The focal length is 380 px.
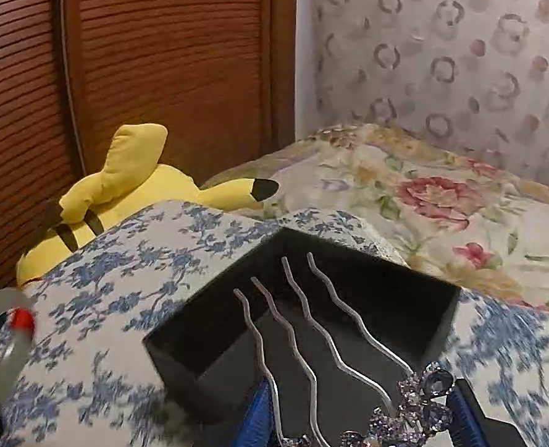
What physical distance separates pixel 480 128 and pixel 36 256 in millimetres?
1968

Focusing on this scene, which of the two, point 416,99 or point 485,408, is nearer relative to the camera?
point 485,408

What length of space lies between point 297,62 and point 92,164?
1.62m

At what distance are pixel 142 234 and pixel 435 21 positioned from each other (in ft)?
6.23

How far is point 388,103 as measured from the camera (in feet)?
6.64

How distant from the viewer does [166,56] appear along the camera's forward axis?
947 millimetres

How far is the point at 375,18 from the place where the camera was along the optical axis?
184.8 centimetres

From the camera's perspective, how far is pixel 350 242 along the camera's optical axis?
73.8cm

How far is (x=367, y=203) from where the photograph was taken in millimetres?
993

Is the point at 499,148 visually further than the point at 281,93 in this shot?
Yes

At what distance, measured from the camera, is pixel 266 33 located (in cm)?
121.7

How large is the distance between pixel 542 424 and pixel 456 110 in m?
1.96

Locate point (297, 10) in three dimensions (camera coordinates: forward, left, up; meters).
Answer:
(2.004, -0.063, 1.260)

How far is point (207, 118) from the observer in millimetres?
1146

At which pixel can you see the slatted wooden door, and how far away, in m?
(84, 31), 0.720 m

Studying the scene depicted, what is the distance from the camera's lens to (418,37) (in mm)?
1756

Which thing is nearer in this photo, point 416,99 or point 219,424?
point 219,424

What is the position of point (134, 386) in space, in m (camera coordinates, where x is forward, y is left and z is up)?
(0.229, 0.100, -0.102)
